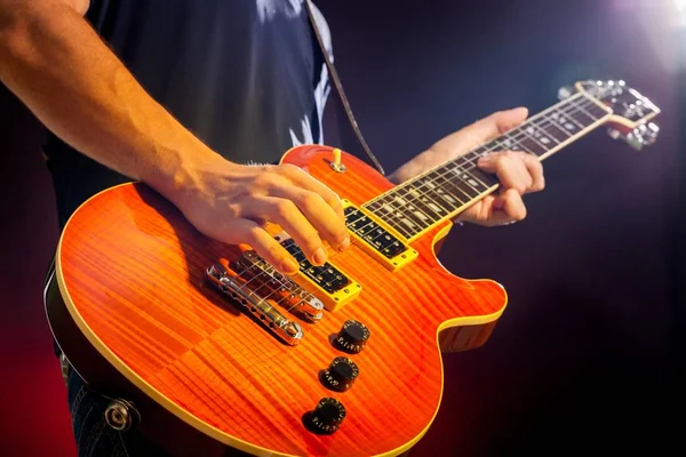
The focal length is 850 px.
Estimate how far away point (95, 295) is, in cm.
68.4
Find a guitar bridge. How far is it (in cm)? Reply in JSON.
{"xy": [255, 304], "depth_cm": 71.7}
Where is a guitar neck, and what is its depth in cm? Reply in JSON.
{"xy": [476, 183], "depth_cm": 98.8}
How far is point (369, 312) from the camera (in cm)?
76.8
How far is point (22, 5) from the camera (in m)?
0.79
